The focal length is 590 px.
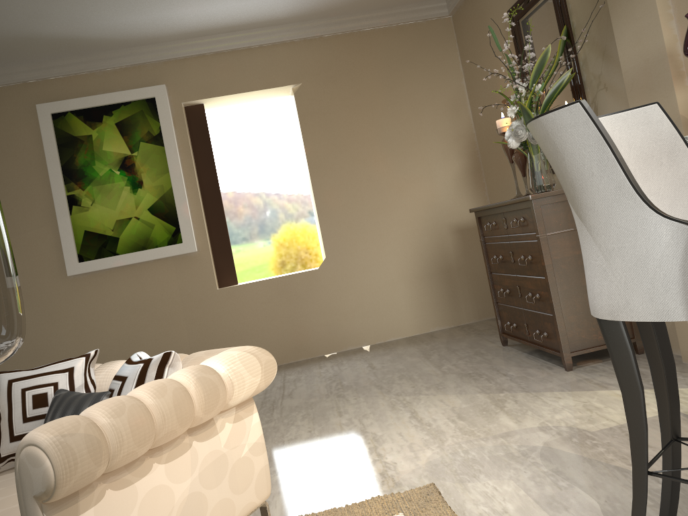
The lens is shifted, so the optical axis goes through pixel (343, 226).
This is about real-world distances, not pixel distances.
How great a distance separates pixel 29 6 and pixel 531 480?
3.37 meters

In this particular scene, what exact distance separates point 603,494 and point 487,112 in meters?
3.01

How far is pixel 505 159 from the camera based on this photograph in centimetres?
398

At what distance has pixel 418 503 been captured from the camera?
166 cm

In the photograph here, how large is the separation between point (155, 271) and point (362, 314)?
1.48m

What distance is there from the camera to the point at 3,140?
4.03 meters

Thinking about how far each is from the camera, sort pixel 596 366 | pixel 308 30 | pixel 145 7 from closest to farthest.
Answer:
pixel 596 366 → pixel 145 7 → pixel 308 30

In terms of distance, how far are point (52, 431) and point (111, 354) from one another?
3247mm

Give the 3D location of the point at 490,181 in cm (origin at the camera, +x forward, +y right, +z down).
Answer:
(432, 106, -33)

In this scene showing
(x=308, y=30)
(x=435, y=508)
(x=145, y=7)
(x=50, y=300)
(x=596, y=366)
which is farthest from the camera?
(x=308, y=30)

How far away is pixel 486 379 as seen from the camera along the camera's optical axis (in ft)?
9.16

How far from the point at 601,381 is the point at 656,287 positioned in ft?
5.30

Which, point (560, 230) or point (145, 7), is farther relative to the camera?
point (145, 7)

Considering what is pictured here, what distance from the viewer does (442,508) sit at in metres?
1.60

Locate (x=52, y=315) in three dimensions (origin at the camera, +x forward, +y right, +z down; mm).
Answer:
(4014, -1970, 603)

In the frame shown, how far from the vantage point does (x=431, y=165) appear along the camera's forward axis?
4.38 metres

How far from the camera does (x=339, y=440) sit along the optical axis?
7.70ft

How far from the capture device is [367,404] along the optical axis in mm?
2778

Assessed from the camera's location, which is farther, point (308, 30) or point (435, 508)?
point (308, 30)

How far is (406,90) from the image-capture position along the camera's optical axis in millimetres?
4380

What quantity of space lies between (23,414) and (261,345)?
8.73 feet

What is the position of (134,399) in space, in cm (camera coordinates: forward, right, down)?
(118, -42, 35)

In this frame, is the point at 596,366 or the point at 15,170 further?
the point at 15,170
